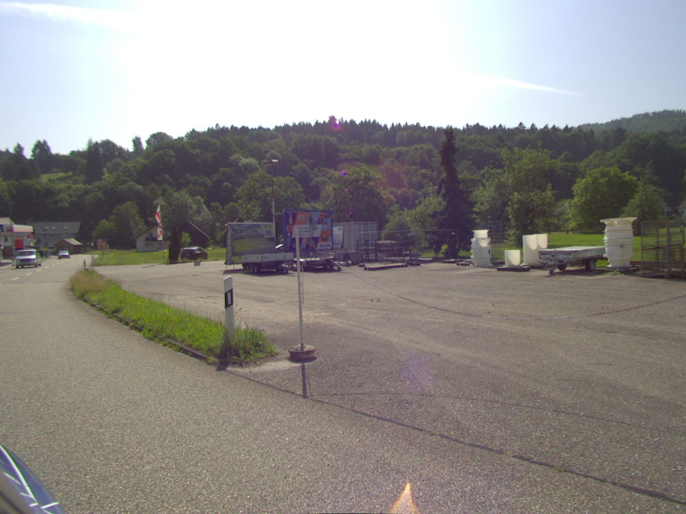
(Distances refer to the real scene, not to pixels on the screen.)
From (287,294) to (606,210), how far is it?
81.1m

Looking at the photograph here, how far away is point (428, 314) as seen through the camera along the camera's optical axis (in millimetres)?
9338

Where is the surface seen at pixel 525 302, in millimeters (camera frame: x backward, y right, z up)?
(-10391, 4498, -1078)

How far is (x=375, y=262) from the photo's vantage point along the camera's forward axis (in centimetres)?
2862

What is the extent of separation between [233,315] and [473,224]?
20488 mm

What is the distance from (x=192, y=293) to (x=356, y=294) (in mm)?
6938

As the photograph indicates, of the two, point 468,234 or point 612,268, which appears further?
point 468,234

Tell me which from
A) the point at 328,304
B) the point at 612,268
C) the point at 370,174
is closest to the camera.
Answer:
the point at 328,304

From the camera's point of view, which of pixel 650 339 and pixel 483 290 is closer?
pixel 650 339

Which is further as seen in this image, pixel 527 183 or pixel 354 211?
pixel 354 211

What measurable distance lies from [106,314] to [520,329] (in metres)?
10.0

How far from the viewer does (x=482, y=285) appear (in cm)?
1413

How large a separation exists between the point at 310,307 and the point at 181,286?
1067 cm

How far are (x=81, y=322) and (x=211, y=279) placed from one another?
11528 millimetres

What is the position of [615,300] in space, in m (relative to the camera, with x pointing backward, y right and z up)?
(-10.09, 6.54, -1.02)

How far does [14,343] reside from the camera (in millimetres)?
7845

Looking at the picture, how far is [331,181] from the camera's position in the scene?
69.7 meters

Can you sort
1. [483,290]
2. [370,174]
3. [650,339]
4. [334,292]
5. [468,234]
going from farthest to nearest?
1. [370,174]
2. [468,234]
3. [334,292]
4. [483,290]
5. [650,339]

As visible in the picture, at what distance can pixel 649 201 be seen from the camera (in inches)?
2550

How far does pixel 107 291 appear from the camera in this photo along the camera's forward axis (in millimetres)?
16150

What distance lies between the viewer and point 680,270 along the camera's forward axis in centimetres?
1427

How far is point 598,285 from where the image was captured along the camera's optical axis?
512 inches

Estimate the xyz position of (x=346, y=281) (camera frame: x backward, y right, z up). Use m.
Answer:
(-18.14, 0.15, -0.99)
